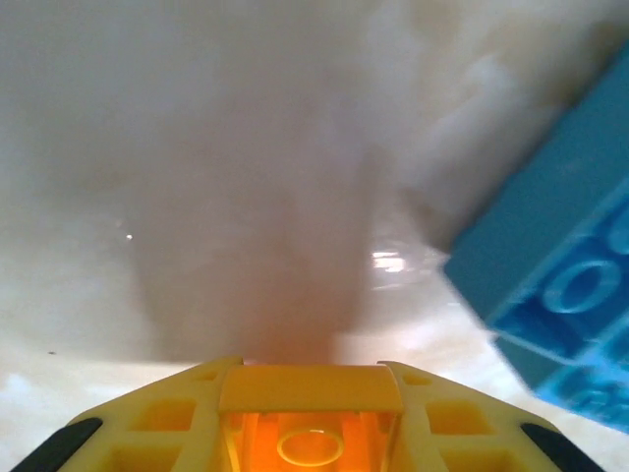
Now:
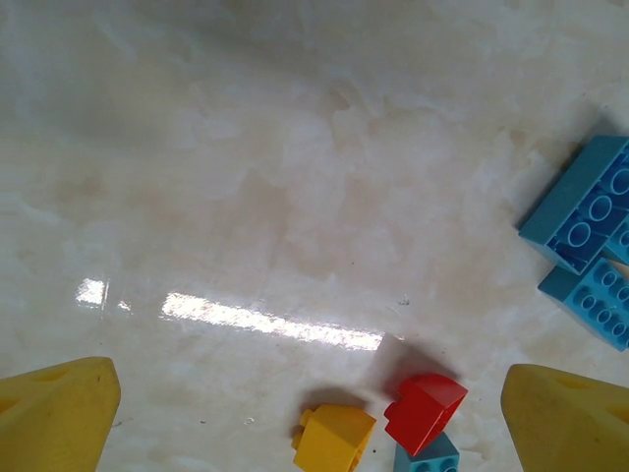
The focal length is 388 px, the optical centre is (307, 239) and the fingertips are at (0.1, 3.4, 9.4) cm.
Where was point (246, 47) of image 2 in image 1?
out of view
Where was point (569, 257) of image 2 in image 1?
[554, 325]
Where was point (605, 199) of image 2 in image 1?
out of view
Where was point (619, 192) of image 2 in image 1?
out of view
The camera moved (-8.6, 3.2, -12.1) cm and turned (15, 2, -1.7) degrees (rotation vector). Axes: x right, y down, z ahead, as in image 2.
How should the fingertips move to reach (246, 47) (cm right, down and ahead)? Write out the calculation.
Same point in image 1: out of view, so can't triangulate
Depth ≈ 15.7 cm
Right of the camera = (x - centre x) * depth / focal length = (246 - 307) * 15.7 / 388 = -2.5 cm
Down from the camera = (y - centre y) * depth / focal length = (47 - 239) * 15.7 / 388 = -7.8 cm
Offset = (right, down, depth) - fingertips = (-2.5, -7.8, 15.7) - (0.1, 3.4, 9.4) = (-2.6, -11.2, 6.3) cm
Between the fingers? no
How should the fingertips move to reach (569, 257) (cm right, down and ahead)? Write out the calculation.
Same point in image 1: (554, 325)
Lens distortion: small
With the camera's turn undone = (554, 325) rotated by (-15, -2, 1.7) degrees = (555, 446)
Disparity in y = 446 - 257 = 189 px
Pixels from centre = 446 - 239 = 207 px
Depth = (focal length * move down - pixels from centre * move ahead) / disparity = (388 * 3.2 - 207 * (-12.1)) / 189 = (1241.6 - (-2504.7)) / 189 = 3746.3 / 189 = 19.8 cm
Right of the camera = (x - centre x) * depth / focal length = (569 - 307) * 19.8 / 388 = 13.4 cm
Down from the camera = (y - centre y) * depth / focal length = (257 - 239) * 19.8 / 388 = 0.9 cm
Offset = (right, down, depth) - fingertips = (13.4, 0.9, 19.8) - (0.1, 3.4, 9.4) = (13.3, -2.5, 10.4) cm
Between the fingers? no
